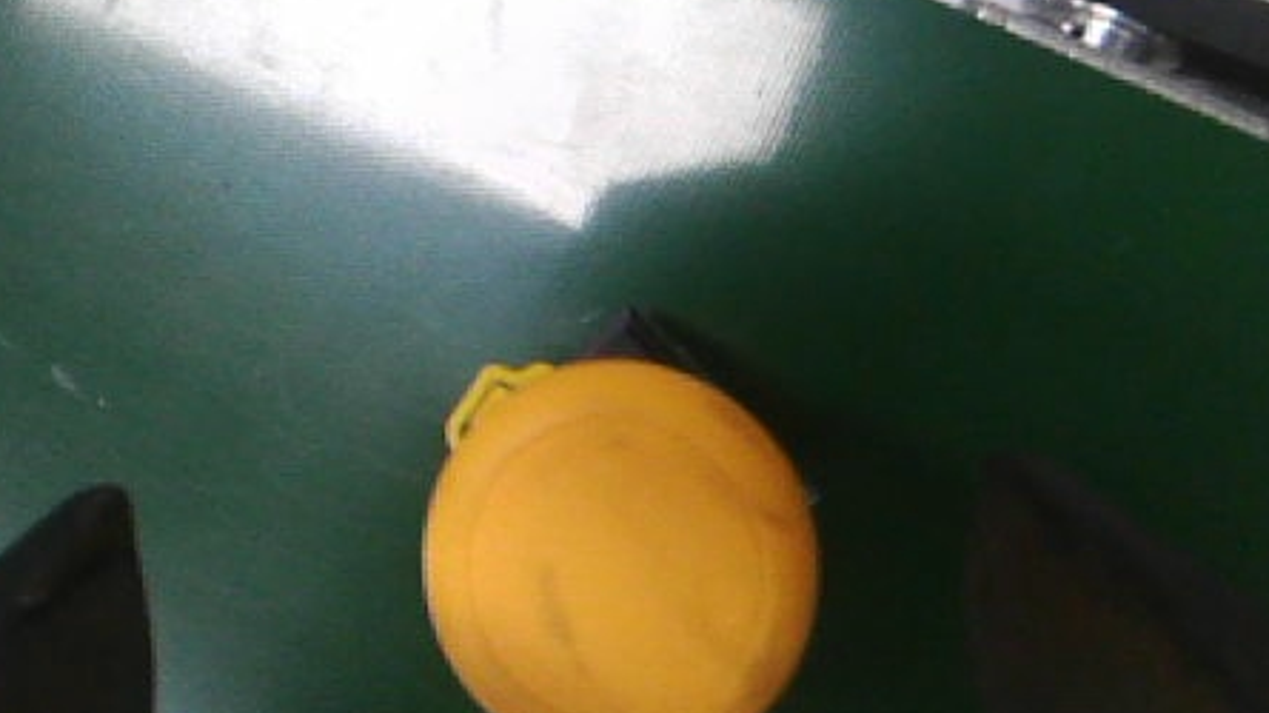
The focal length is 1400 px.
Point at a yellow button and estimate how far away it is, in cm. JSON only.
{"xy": [620, 523], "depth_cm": 13.0}
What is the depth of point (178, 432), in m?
0.216
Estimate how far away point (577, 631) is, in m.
0.130
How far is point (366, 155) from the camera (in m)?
0.215
